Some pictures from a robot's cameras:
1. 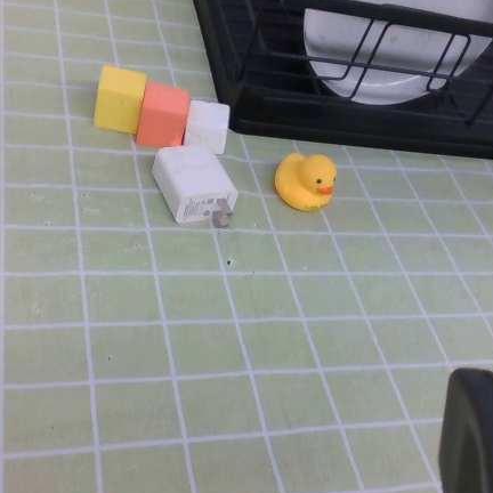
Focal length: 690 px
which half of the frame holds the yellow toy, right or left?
left
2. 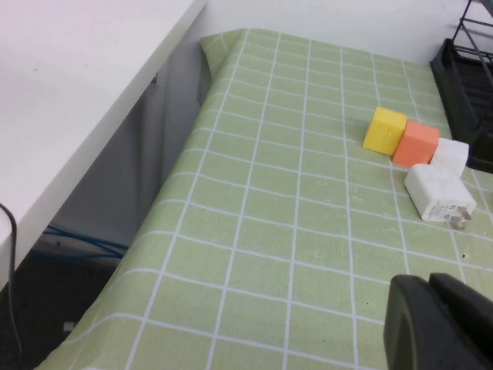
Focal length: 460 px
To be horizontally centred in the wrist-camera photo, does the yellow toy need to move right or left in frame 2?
left
